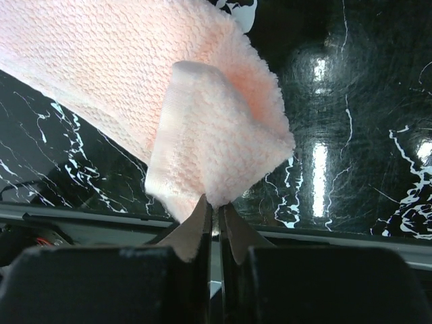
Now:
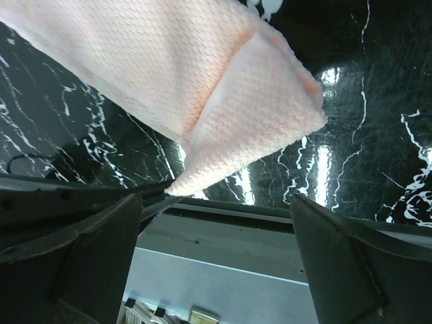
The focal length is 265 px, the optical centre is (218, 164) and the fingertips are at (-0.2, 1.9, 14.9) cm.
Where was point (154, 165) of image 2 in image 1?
[140, 188]
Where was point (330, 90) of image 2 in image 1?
[312, 108]
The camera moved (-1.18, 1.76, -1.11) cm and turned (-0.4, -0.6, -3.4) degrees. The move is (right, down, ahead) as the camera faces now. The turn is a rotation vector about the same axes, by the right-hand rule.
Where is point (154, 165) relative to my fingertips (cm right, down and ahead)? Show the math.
In image 1: (140, 188)
Lens distortion: small
With the camera's turn undone = (140, 188) rotated by (0.4, 0.6, 3.4) degrees = (142, 181)
Parallax in y = 181 - 165 = 16 px
Pixels from centre = 181 - 164 = 17 px
Depth = (focal length * move down - pixels from centre * move ahead) / parallax = (265 * 1.76 - 17 * (-1.11)) / 16 = (466.4 - (-18.87)) / 16 = 485.27 / 16 = 30.3 cm
Right of the camera = (x - centre x) * depth / focal length = (154 - 218) * 30.3 / 265 = -7.3 cm
Down from the camera = (y - centre y) * depth / focal length = (165 - 164) * 30.3 / 265 = 0.1 cm
From the fingertips = (right, down, depth) - fingertips = (-7.3, 0.1, 30.3) - (-0.2, 1.9, 14.9) = (-7.1, -1.8, 15.4) cm
Is that point where the fingertips would close? no
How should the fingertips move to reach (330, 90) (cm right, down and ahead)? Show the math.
In image 1: (312, 108)
Lens distortion: small
With the camera's turn undone = (312, 108) rotated by (0.4, 0.6, 3.4) degrees = (319, 112)
Parallax in y = 112 - 90 = 22 px
Pixels from centre = 112 - 164 = -52 px
Depth = (focal length * move down - pixels from centre * move ahead) / parallax = (265 * 1.76 - (-52) * (-1.11)) / 22 = (466.4 - 57.72) / 22 = 408.68 / 22 = 18.6 cm
Right of the camera: about 7.9 cm
Down from the camera: about -5.3 cm
From the fingertips = (right, down, depth) - fingertips = (7.9, -5.3, 18.6) - (-0.2, 1.9, 14.9) = (8.1, -7.2, 3.7) cm
Is that point where the fingertips would close? no
